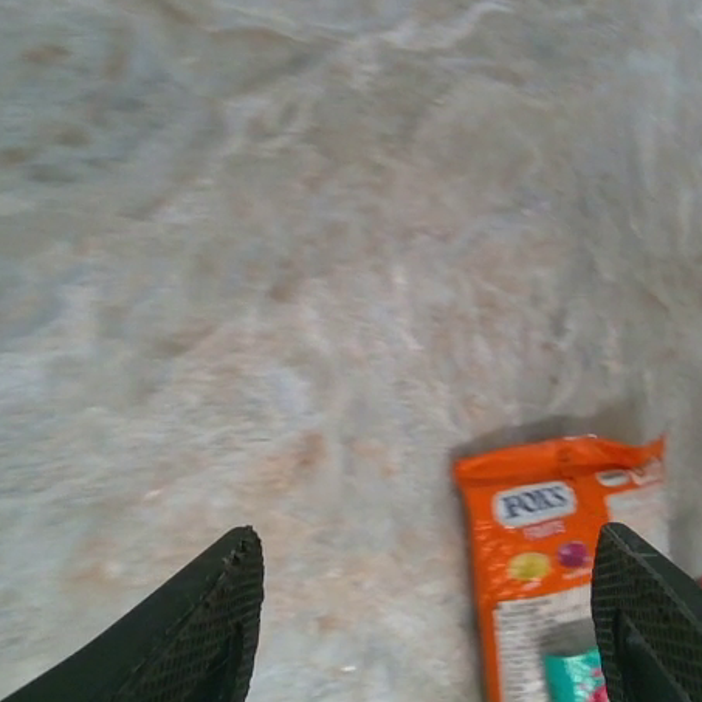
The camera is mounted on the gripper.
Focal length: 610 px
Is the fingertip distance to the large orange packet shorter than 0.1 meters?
Nope.

